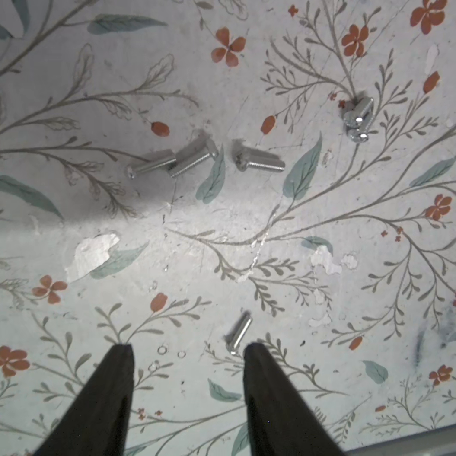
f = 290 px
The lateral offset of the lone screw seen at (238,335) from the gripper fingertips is 0.025 metres right.
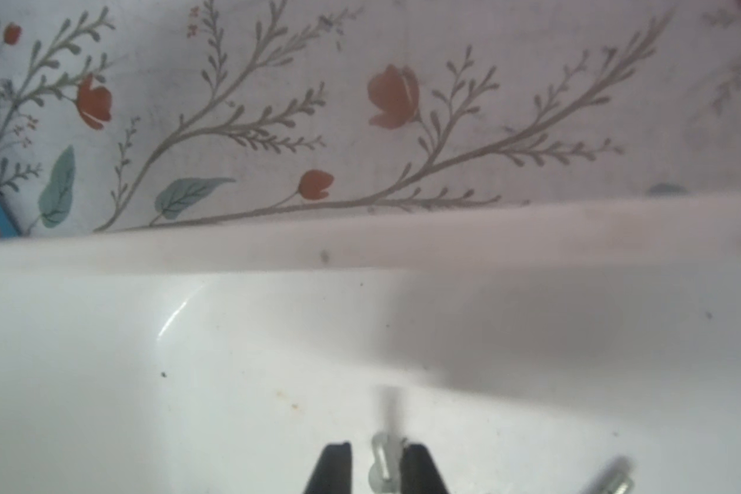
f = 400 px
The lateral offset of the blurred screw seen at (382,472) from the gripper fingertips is 0.002 metres right.
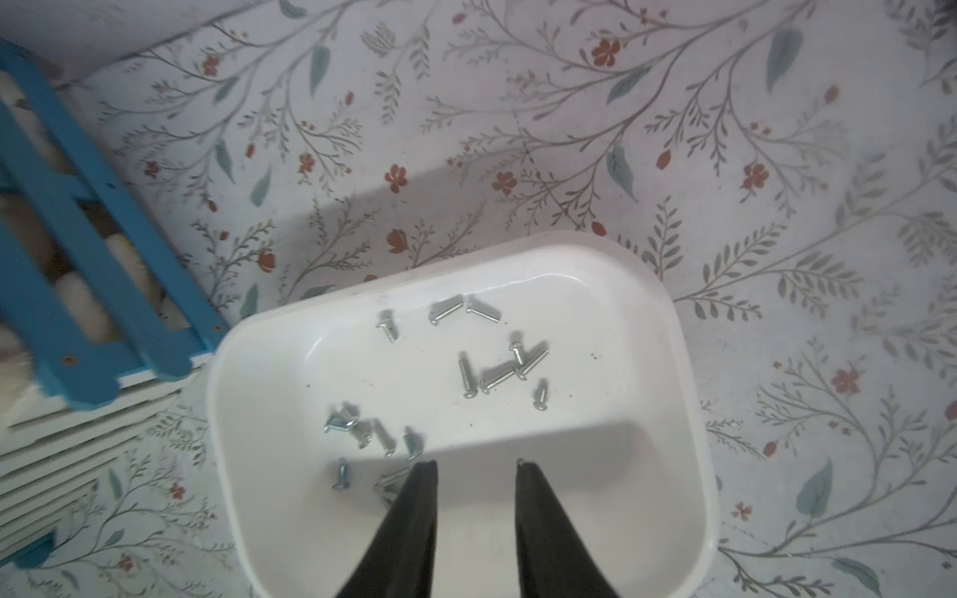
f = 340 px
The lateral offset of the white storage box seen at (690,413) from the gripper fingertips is 0.088 metres right.
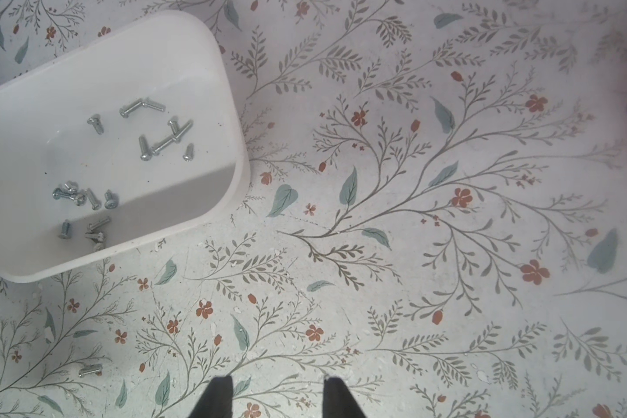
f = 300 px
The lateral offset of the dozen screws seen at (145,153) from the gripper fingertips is 0.131 metres left.
